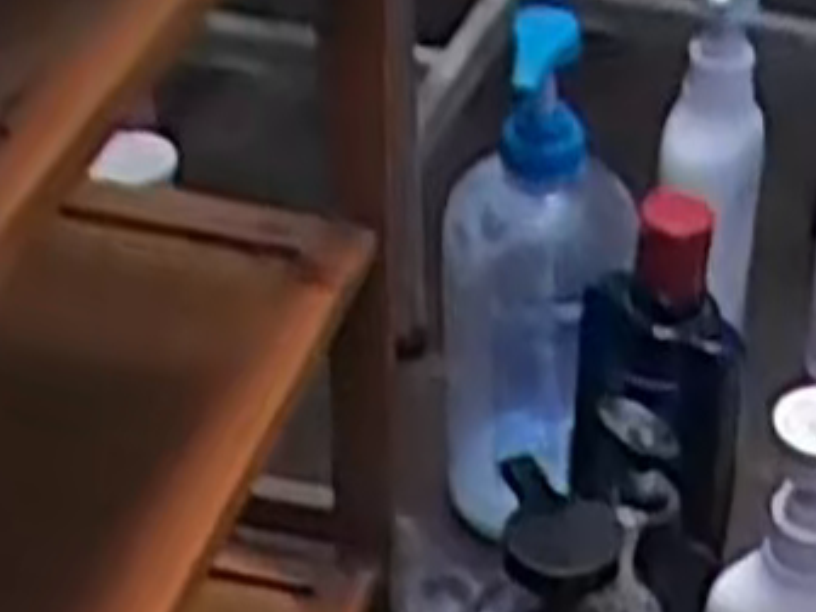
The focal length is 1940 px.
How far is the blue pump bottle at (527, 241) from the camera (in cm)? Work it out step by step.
Endpoints: (579, 25), (447, 479)
True span ≈ 21.5 cm
Apparent span = √((579 − 447)² + (479 − 25)²) = 473 px
Distance from the camera = focal length × true span ÷ apparent span = 1940 × 21.5 ÷ 473 = 88.2 cm
